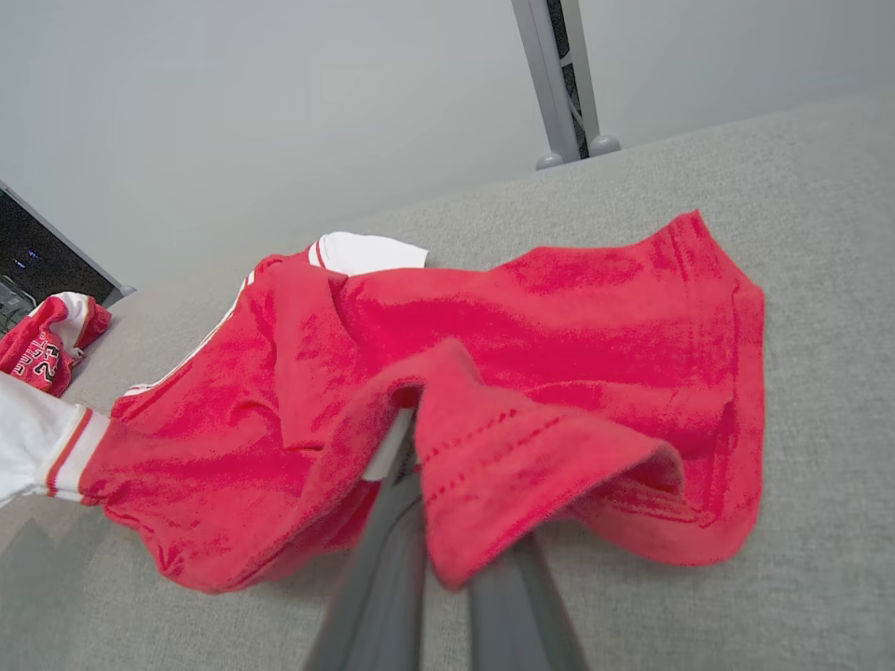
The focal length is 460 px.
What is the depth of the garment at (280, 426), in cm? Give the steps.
Real span ≈ 31.2 cm
Endpoints: (19, 450), (761, 382)
Span in pixels = √((761 − 19)² + (450 − 382)²) = 745 px
Depth = focal length × real span ÷ span in pixels = 460 × 31.2 ÷ 745 = 19.3 cm
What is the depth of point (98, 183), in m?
0.799
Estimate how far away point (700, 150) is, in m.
0.301
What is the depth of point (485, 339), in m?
0.223
